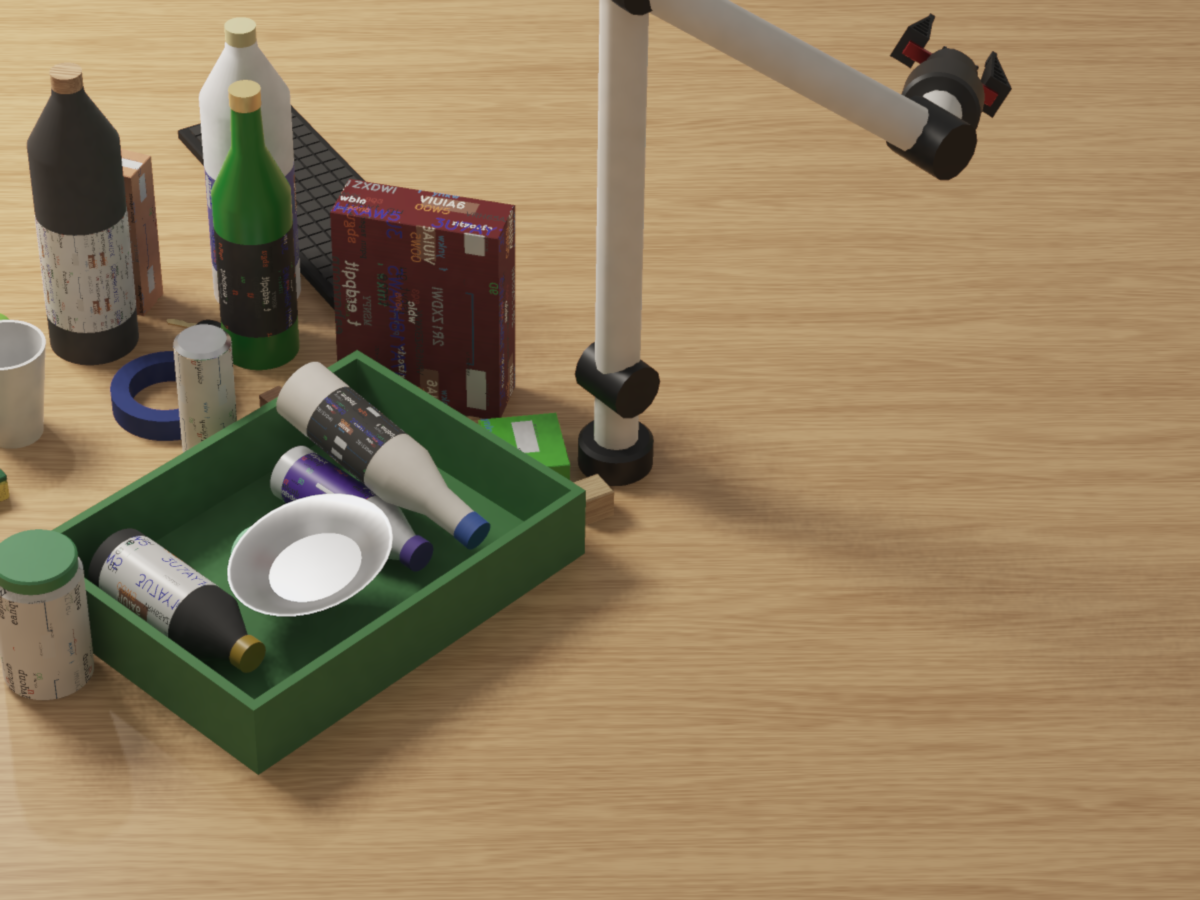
(1) Need the closer of point (x=833, y=203) and the cube at (x=597, y=498) to the camera. Answer in a sentence.
Solution: Of point (x=833, y=203) and the cube at (x=597, y=498), nearest the camera position is the cube at (x=597, y=498).
(2) depth of the can at (x=204, y=382)
Answer in a sentence.
Solution: The can at (x=204, y=382) has a depth from the camera of 9.4 ft.
(3) i need the depth for point (x=166, y=554)
Answer in a sentence.
Solution: The z-distance from the camera to point (x=166, y=554) is 9.0 ft.
(4) Find the depth of the bottle at (x=174, y=599). Answer in a sentence.
Solution: The range from the camera to the bottle at (x=174, y=599) is 8.8 ft.
(5) How far off is point (x=267, y=661) from whoever took this picture? Answer in a sentence.
Solution: The distance from the camera to point (x=267, y=661) is 8.9 ft.
